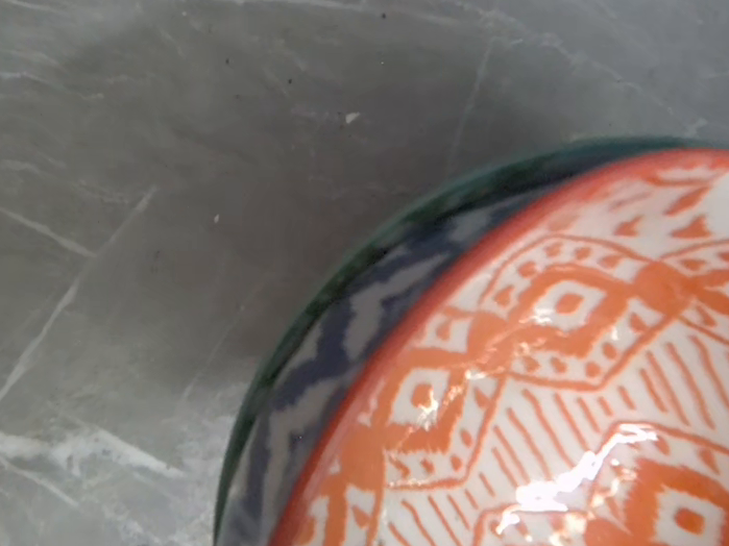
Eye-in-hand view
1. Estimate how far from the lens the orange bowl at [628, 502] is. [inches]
Around 5.7 inches.
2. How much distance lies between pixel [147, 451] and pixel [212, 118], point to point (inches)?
They're about 3.0 inches apart.
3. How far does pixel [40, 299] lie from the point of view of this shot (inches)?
About 6.0 inches from the camera.
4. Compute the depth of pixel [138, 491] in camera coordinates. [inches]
Roughly 6.5 inches.
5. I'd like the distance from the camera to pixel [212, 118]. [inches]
The depth is 5.9 inches.
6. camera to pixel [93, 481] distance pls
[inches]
The depth is 6.5 inches.
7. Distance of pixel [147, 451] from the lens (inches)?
Around 6.5 inches.
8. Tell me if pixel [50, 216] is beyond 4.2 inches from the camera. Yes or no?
yes
